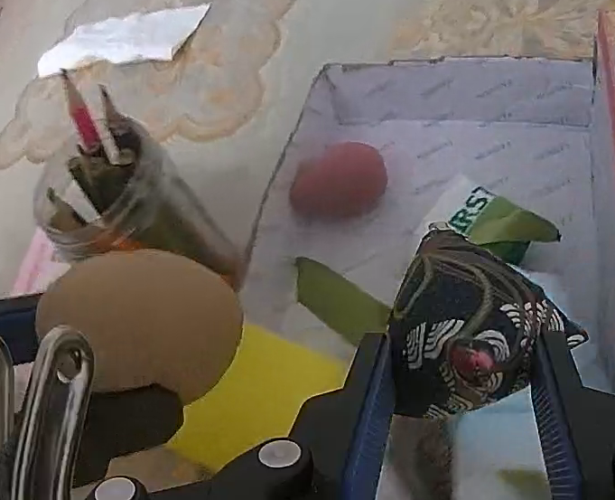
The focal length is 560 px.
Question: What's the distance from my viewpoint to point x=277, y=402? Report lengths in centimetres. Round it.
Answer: Around 20 cm.

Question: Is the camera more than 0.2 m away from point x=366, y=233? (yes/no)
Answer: yes

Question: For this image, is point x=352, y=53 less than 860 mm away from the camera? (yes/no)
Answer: yes

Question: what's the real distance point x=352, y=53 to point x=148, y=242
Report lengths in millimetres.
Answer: Somewhere around 247 mm.

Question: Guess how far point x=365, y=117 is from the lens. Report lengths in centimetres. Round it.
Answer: Point x=365, y=117 sits about 34 cm away.

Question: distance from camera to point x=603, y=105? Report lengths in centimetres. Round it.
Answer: Maybe 23 cm.

